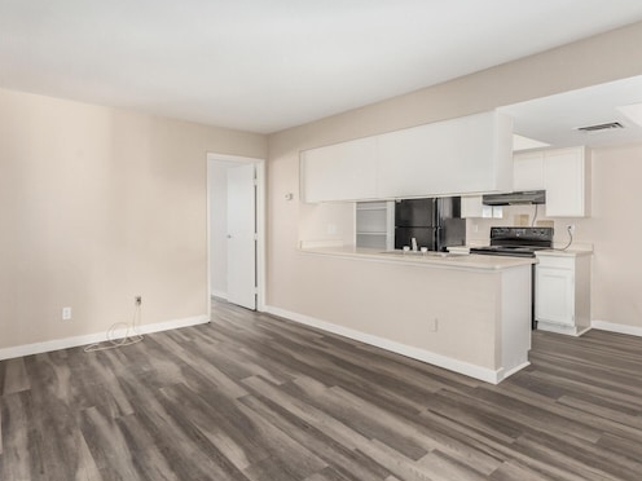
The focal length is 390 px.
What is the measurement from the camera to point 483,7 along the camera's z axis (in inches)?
86.0

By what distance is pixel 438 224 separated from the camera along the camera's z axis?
5.83 meters

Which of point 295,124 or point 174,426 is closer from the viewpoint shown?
point 174,426

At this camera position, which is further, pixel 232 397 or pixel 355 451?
pixel 232 397

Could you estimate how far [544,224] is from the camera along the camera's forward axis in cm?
524

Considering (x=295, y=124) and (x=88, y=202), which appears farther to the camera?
(x=295, y=124)

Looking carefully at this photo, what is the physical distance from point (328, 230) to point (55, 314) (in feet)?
10.5

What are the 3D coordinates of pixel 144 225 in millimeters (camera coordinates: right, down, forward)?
(-1980, -170, 4292)

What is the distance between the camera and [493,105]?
10.1ft

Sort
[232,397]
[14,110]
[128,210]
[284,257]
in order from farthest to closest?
[284,257] > [128,210] > [14,110] > [232,397]

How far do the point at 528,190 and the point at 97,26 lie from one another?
4.95 m

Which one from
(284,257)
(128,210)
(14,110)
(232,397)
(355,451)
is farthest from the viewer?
(284,257)

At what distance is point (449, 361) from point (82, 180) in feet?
12.8

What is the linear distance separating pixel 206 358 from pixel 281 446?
1596 millimetres

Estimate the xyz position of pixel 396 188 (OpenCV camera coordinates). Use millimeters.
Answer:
(743, -525, 3915)

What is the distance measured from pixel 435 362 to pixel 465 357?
289 millimetres

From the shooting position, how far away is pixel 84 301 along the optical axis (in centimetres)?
391

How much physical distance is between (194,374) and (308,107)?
9.23ft

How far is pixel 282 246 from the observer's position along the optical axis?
16.9 ft

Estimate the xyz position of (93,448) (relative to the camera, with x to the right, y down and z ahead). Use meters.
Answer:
(-1.27, 1.16, 2.17)

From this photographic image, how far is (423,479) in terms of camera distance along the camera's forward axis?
2001 millimetres

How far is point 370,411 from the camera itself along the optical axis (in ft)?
8.72

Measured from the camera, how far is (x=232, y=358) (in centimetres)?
361
